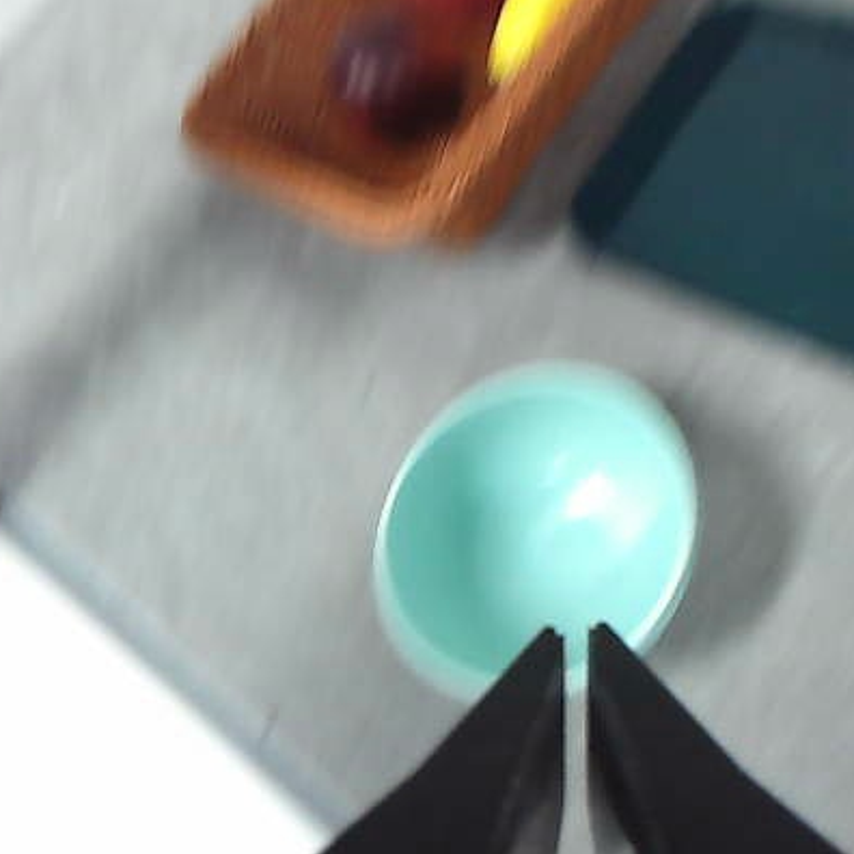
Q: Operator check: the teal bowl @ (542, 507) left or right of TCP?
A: left
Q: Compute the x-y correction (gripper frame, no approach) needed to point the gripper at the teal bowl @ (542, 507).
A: 1.2 cm left and 10.2 cm down
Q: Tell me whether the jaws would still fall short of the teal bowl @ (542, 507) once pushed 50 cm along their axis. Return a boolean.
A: false
